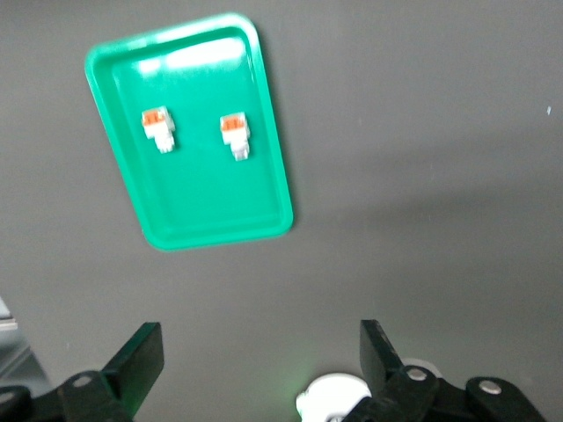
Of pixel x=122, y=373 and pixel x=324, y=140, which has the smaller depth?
pixel x=122, y=373
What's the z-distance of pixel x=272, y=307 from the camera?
~656 millimeters
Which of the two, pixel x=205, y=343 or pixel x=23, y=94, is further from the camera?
pixel x=205, y=343
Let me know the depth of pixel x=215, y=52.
~497 millimeters
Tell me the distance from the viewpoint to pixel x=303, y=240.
~597 millimeters
